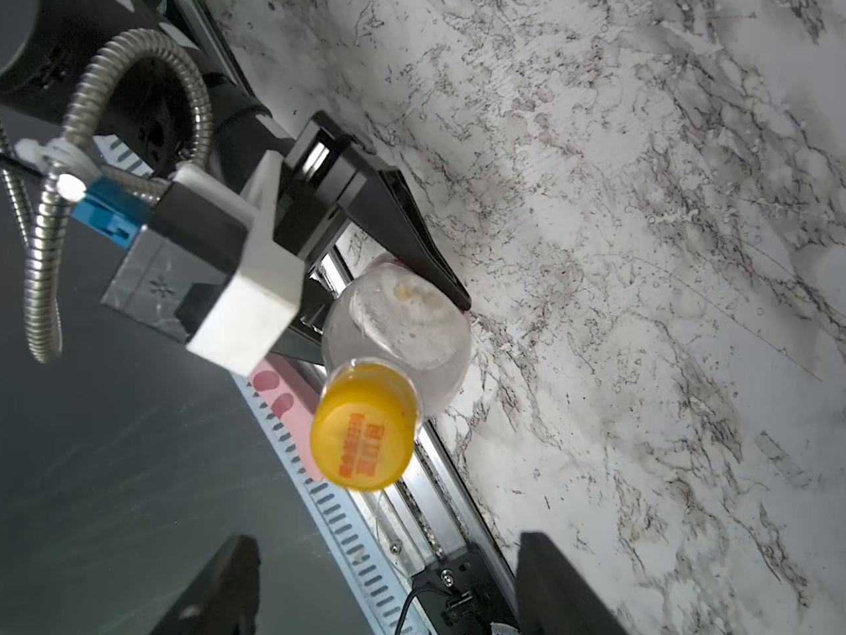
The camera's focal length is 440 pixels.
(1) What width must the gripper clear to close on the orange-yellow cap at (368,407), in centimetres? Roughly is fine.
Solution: Best guess: 3 centimetres.
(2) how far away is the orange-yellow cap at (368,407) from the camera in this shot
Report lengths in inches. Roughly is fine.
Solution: Estimated at 5 inches.
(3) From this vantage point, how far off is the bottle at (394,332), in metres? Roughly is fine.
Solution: The camera is 0.17 metres from the bottle at (394,332).
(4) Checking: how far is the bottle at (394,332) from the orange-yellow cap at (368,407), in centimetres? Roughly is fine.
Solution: Somewhere around 6 centimetres.
